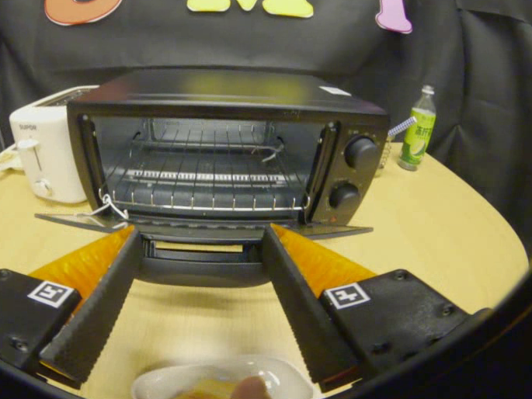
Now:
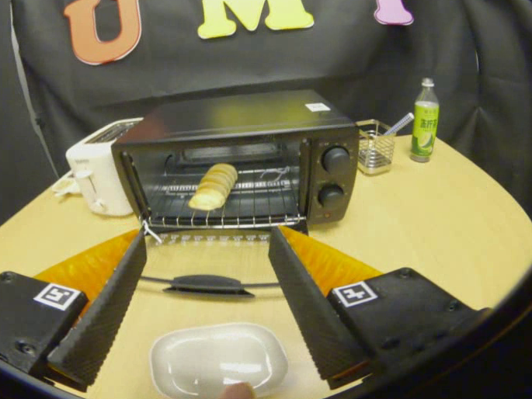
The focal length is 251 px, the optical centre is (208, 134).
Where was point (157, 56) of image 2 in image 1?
[136, 23]
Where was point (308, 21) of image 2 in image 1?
[308, 11]
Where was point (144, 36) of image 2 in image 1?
[125, 1]
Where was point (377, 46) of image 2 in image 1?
[372, 48]
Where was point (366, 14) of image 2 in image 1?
[367, 15]
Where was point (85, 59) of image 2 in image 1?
[55, 18]
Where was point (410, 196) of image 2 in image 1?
[405, 202]
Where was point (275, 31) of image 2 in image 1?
[271, 15]
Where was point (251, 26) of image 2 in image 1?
[246, 5]
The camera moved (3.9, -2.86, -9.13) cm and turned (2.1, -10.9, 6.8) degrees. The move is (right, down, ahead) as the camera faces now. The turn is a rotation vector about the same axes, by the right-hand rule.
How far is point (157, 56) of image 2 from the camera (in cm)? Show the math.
Same point in image 1: (136, 23)
Lens distortion: too large to triangulate
Depth ≈ 72.9 cm
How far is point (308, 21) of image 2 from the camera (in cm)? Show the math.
Same point in image 1: (308, 11)
Lens distortion: too large to triangulate
Depth ≈ 63.9 cm
